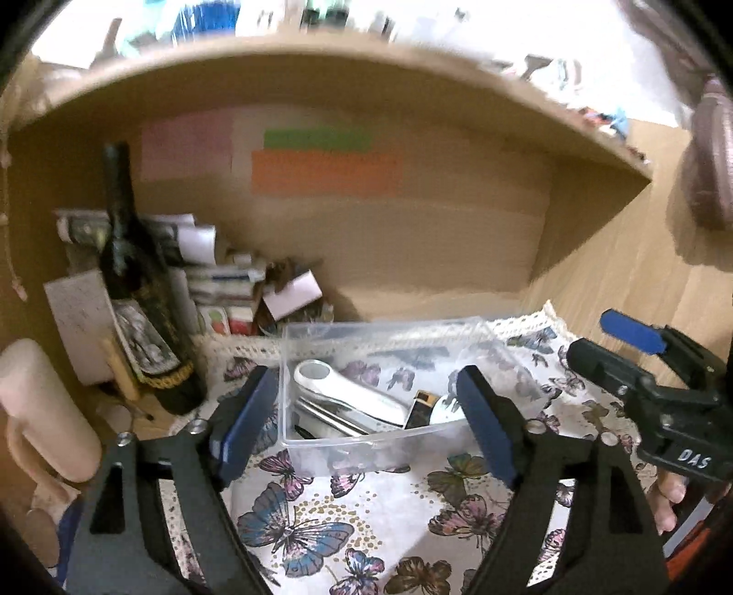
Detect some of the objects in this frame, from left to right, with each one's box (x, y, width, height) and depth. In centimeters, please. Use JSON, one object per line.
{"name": "dark wine bottle", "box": [100, 142, 105, 273], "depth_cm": 18.2}
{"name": "pink paper", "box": [140, 109, 93, 73], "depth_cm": 28.9}
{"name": "orange paper", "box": [252, 150, 151, 47], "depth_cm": 34.1}
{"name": "pink paper", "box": [263, 270, 60, 51], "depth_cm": 35.6}
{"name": "green paper", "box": [264, 127, 108, 25], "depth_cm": 33.3}
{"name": "clear plastic box", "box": [279, 318, 268, 158], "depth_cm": 38.8}
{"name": "white plastic handle tool", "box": [294, 359, 114, 68], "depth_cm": 29.7}

